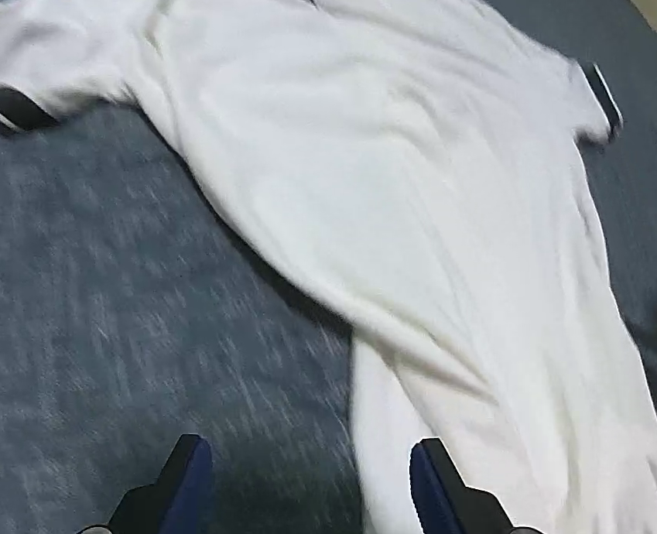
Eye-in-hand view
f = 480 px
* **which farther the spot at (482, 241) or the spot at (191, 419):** the spot at (482, 241)
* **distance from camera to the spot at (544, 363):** 0.254 m
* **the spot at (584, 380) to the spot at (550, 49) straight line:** 0.453 m
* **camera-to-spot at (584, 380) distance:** 0.261 m
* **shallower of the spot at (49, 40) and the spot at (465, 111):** the spot at (49, 40)
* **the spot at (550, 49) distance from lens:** 0.520 m
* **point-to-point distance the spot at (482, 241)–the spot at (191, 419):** 0.202 m
